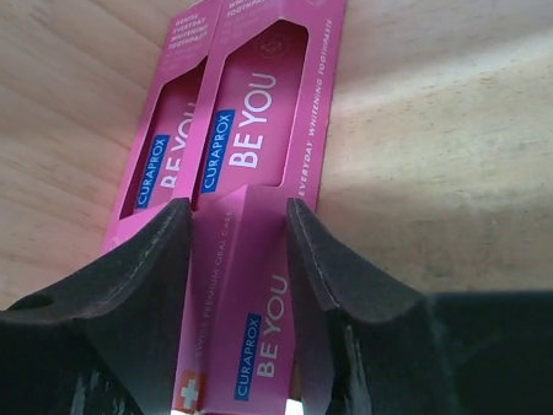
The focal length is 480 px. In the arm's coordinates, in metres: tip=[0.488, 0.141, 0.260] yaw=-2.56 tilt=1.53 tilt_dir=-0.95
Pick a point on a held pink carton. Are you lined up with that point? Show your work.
Held pink carton: at (248, 329)
Where the gripper would land if lowered straight down: (238, 210)
Offset right in the image ~ 0.002 m
Offset up in the image ~ -0.036 m
Image right, in the arm's axes = (cos(yaw), sin(yaw)) = (cos(-2.56), sin(-2.56)) = (-0.836, -0.549)
Image up, in the arm's axes = (-sin(yaw), cos(yaw)) = (0.549, -0.836)
Move = offset right * image right + offset up * image up = 0.002 * (-0.836, -0.549) + (-0.036) * (0.549, -0.836) = (-0.021, 0.029) m
Goal = tip + move = (0.488, 0.141) + (-0.021, 0.029) = (0.467, 0.170) m
Distance to move = sqrt((-0.021)**2 + 0.029**2) = 0.036 m
Lined up (within 0.02 m)? 0.036 >= 0.02, so no
